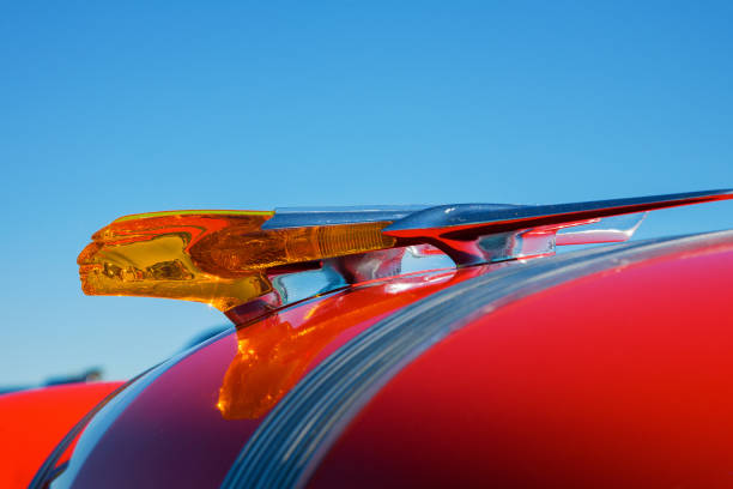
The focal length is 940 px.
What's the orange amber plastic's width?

4.6 cm.

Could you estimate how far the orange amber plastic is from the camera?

44.7 cm.

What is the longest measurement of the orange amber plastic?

15.0 cm.

